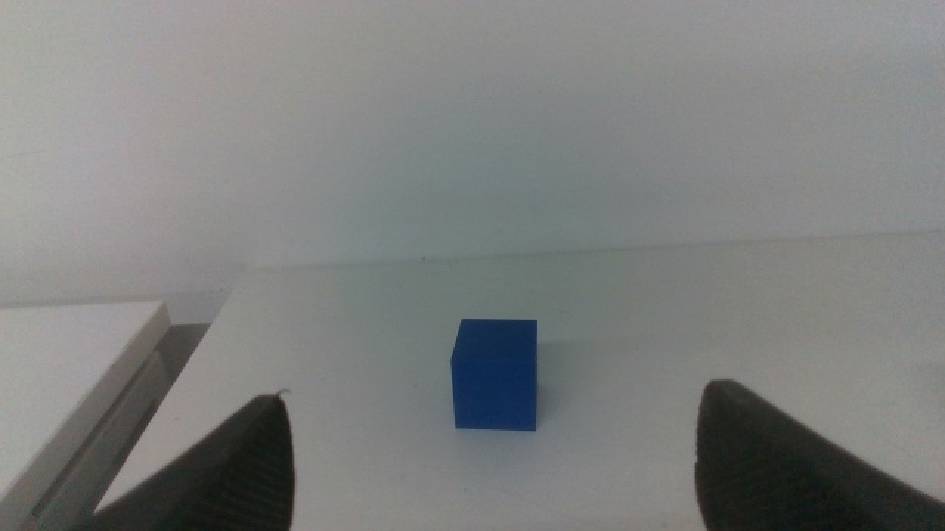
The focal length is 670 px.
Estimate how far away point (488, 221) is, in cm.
62.5
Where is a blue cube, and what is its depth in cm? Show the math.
Position in the image: (495, 375)
Edges: (493, 429), (495, 318)
Size in the image = √((495 - 493)² + (429 - 318)²) = 111 px
Physical size ≈ 6.9 cm
Depth = focal length × physical size / size in the image = 670 × 6.9 / 111 = 41.6 cm
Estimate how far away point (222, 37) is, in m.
0.550
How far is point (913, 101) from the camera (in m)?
0.582
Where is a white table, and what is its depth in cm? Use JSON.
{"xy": [739, 317], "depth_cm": 52.0}
